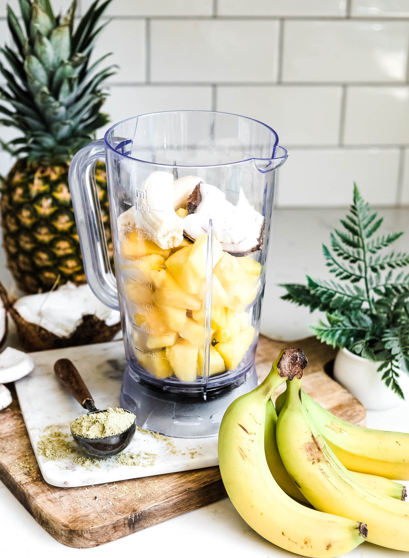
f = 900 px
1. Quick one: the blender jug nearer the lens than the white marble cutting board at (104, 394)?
yes
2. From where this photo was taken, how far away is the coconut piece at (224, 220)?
~61.0 centimeters
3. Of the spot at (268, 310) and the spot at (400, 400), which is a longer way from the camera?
the spot at (268, 310)
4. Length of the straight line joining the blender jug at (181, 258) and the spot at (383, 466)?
~20.0 centimeters
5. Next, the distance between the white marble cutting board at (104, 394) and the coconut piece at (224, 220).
~19.2 centimeters
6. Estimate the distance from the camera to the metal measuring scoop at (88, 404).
~68.0 centimeters
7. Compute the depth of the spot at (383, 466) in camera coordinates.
~61.7 centimeters
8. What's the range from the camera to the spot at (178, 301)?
~62.6 centimeters
